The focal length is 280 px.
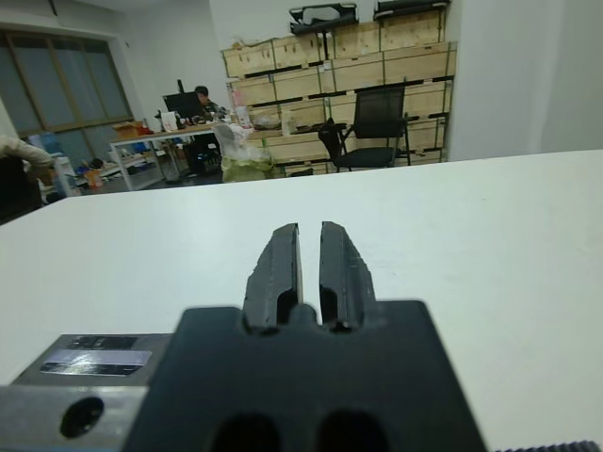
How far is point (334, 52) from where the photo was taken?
8.173ft

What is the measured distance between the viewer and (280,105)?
2.72 m

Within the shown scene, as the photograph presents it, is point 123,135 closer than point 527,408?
No

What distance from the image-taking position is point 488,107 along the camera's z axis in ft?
7.19

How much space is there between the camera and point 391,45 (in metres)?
2.39

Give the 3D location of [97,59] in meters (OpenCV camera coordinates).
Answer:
(-3.091, -2.630, 3.946)

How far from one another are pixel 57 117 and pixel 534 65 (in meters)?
5.12

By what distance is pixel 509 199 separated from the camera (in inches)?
15.82

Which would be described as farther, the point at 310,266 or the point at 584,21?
the point at 584,21

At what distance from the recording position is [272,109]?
2758mm

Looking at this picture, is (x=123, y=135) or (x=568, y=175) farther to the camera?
(x=123, y=135)

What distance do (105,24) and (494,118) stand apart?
5.13m

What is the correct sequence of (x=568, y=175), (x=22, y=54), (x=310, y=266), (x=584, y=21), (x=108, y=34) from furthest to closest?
(x=108, y=34) → (x=22, y=54) → (x=584, y=21) → (x=568, y=175) → (x=310, y=266)

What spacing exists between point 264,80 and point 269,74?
0.08 metres

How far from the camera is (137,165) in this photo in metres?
3.84

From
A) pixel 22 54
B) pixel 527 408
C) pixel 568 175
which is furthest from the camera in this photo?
pixel 22 54

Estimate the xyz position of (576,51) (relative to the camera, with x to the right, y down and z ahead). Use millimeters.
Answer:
(1925, -1386, 1932)

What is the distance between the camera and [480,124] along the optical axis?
225.1 cm

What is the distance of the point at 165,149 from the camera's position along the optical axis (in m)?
3.89

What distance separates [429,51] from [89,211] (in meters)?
2.59

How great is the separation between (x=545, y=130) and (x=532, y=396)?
111.69 inches

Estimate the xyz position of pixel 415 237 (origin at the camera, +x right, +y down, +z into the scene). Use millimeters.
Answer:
(128, -5, 346)

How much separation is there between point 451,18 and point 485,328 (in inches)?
110.84
